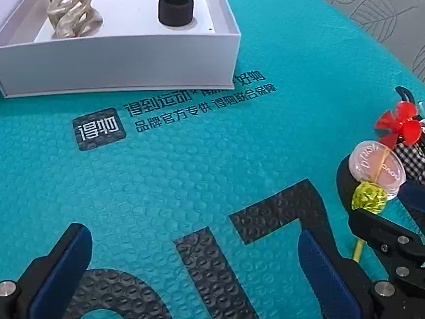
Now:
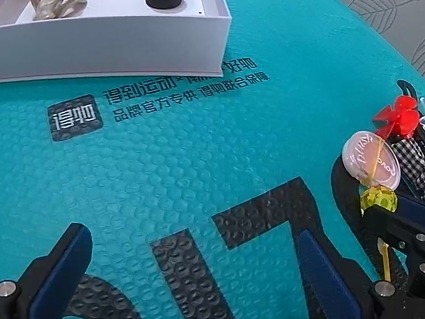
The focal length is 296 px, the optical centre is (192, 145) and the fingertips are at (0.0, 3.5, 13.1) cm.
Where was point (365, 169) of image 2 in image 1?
[369, 174]
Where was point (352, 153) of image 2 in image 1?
[356, 160]
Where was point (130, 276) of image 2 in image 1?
[156, 271]
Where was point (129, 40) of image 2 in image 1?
[147, 57]
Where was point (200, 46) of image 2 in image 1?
[212, 62]
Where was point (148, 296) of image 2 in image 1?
[173, 288]
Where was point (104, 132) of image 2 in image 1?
[127, 142]
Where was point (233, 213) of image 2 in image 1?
[248, 212]
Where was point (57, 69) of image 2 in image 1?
[80, 84]
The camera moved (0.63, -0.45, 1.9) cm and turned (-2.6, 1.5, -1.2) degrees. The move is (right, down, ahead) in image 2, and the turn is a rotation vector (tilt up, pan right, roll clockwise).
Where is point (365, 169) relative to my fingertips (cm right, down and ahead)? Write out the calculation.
In image 1: (369, 174)
Lens distortion: too large to triangulate
Depth ~ 18.8 cm
Right of the camera ~ 12.6 cm
Down from the camera ~ 1.7 cm
From the fingertips = (right, down, depth) - fingertips = (12.6, 1.7, 18.8) - (0.0, 3.5, 13.1) = (12.6, -1.8, 5.7) cm
Would closing now pinch that exact spot? no
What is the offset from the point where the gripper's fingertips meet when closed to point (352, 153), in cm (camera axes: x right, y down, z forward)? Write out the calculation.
In image 1: (356, 160)
Lens distortion: too large to triangulate
Depth ~ 19.6 cm
Right of the camera ~ 11.8 cm
Down from the camera ~ 0.6 cm
From the fingertips = (right, down, depth) - fingertips = (11.8, 0.6, 19.6) - (0.0, 3.5, 13.1) = (11.8, -2.9, 6.5) cm
Would closing now pinch that exact spot? no
